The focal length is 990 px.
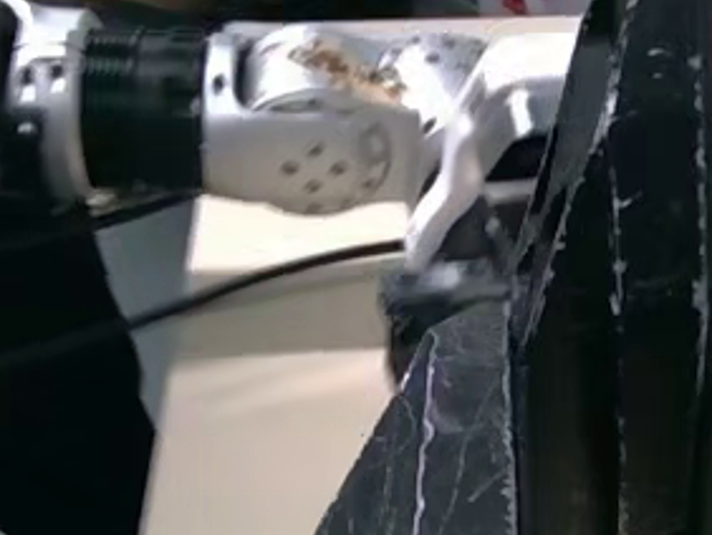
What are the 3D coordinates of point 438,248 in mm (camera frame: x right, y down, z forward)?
(25, -5, 299)

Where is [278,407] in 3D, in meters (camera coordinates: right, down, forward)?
(-0.025, 0.048, 0.353)

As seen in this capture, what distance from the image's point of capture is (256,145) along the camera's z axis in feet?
1.076

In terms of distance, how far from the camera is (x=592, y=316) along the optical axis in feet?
0.239

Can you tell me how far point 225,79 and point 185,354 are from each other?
107 millimetres

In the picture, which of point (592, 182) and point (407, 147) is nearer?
point (592, 182)

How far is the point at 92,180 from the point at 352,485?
287mm

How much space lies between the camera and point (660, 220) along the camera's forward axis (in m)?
0.069

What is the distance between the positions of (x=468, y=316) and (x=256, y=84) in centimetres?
25.4

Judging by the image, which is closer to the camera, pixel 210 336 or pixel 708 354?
pixel 708 354

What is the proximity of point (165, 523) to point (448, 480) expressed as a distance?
10.16 inches

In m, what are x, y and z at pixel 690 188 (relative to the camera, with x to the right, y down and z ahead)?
(0.024, -0.006, 0.068)

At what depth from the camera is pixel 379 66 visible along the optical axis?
1.107 feet

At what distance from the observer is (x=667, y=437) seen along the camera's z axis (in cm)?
7.3

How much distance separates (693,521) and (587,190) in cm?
2.8

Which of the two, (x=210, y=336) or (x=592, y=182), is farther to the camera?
(x=210, y=336)

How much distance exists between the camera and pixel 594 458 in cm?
7.7

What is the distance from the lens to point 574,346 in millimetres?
74

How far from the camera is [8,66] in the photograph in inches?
13.00

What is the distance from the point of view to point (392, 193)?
13.28 inches

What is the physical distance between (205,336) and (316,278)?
0.049 metres
